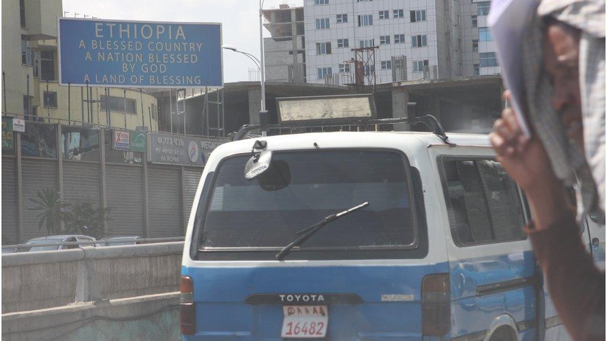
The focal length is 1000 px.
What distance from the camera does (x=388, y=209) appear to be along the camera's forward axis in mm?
5395

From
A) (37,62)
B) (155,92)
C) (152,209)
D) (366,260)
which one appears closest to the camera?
(366,260)

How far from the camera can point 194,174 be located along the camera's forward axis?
4559cm

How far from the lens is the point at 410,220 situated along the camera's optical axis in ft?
17.5

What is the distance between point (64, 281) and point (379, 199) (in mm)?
3921

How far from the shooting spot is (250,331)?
5.48 metres

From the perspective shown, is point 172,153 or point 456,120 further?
point 456,120

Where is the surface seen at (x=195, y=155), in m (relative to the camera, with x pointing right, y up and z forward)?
(-4.85, 0.67, 45.00)

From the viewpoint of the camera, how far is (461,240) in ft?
17.9

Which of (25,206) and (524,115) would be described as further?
(25,206)

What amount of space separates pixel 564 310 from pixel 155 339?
7260 millimetres

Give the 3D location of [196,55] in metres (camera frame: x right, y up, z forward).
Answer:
(-4.50, 4.85, 42.19)

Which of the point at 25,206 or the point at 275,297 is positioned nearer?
the point at 275,297

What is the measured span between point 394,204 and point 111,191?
34620mm

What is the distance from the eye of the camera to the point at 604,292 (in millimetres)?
1396

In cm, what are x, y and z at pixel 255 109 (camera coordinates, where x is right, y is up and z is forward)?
(-264, 334, 5475)

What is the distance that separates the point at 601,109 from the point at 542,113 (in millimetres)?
135

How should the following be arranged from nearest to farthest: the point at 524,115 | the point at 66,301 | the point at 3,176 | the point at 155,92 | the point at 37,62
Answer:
the point at 524,115
the point at 66,301
the point at 3,176
the point at 37,62
the point at 155,92

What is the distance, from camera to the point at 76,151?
123 ft

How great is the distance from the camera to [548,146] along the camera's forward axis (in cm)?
138

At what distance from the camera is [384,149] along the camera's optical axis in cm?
551

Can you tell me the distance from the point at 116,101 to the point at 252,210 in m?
56.2

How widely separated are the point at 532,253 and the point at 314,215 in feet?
5.57
